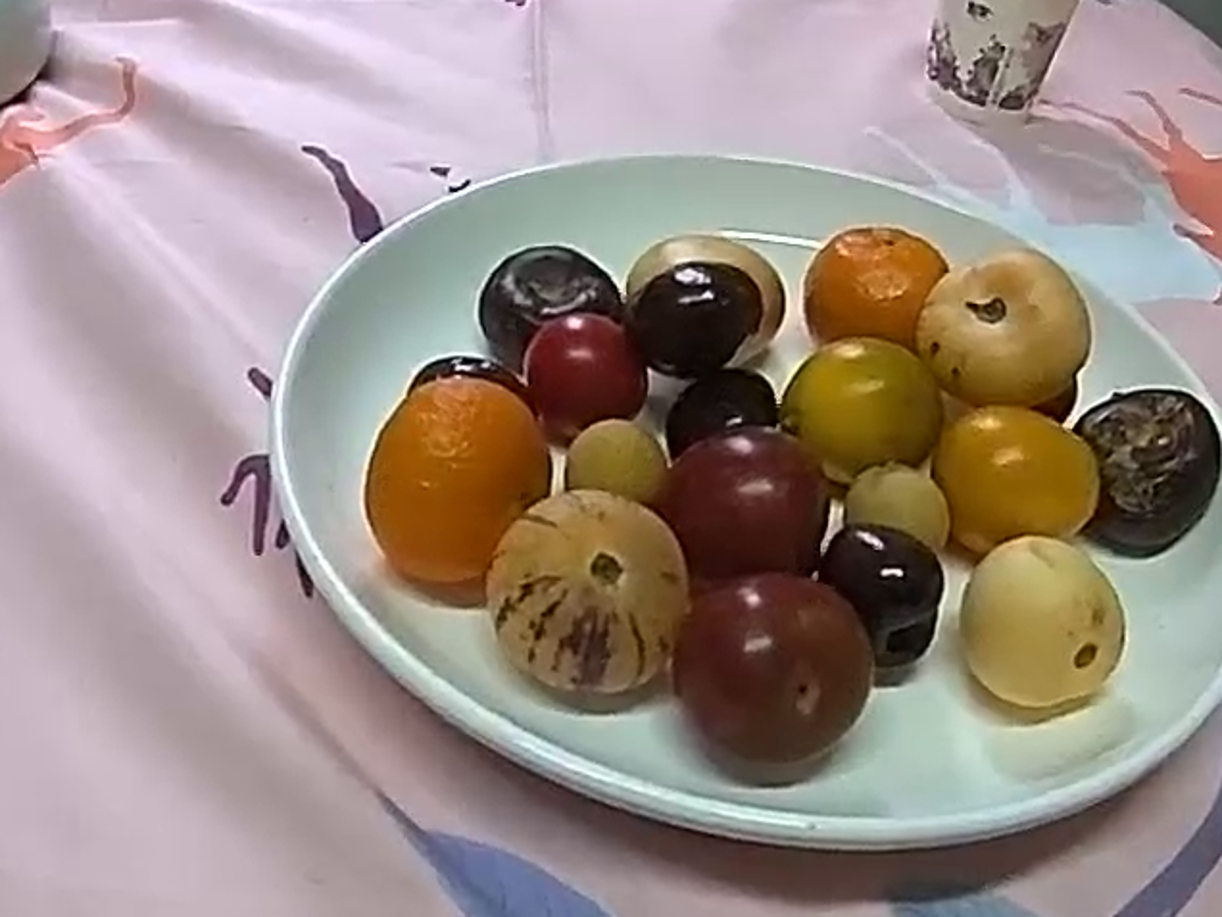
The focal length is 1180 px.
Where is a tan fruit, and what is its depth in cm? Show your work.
Pixel: (586, 585)
Edges: (549, 690), (623, 500)
Apparent size = √((623 - 549)² + (690 - 500)²) = 204 px
Actual size ≈ 4.2 cm
Depth = focal length · actual size / apparent size = 1180 · 4.2 / 204 = 24.3 cm
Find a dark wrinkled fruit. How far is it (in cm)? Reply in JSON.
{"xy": [1153, 437], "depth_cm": 27.7}
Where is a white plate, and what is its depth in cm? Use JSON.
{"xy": [938, 766], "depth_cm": 24.4}
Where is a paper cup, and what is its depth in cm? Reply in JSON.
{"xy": [1003, 2], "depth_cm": 43.5}
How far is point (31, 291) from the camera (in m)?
0.373
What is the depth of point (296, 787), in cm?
24.2
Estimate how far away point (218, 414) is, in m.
0.317
